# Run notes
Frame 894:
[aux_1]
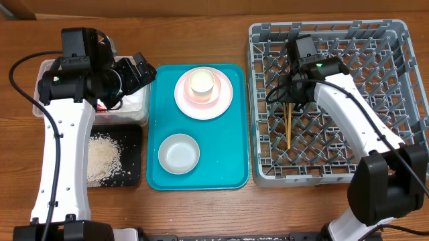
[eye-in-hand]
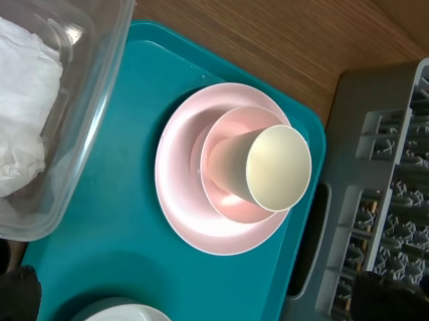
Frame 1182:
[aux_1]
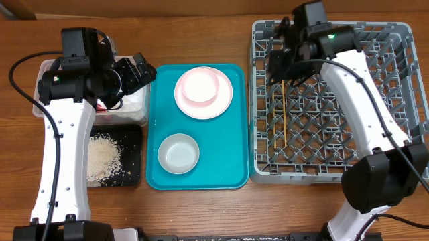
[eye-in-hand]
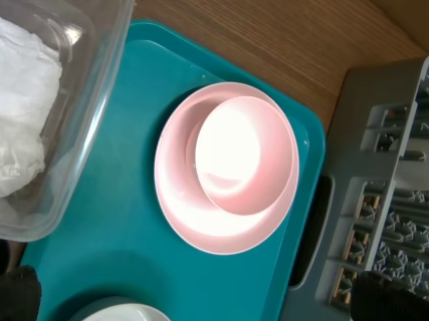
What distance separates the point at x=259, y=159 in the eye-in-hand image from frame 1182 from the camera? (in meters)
~0.395 m
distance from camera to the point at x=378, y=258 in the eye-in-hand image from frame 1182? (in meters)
~0.497 m
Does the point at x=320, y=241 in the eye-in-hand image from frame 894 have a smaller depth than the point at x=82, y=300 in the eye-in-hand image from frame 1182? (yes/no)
No
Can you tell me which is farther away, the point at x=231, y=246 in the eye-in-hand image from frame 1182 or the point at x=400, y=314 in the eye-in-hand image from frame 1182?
The point at x=231, y=246 in the eye-in-hand image from frame 1182
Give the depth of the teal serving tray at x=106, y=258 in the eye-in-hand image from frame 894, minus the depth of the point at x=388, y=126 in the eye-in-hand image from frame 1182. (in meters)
-0.083 m
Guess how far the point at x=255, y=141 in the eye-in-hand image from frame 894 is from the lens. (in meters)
~0.279 m
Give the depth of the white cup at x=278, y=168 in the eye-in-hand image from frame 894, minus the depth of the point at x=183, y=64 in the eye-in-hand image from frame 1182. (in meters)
-0.050 m
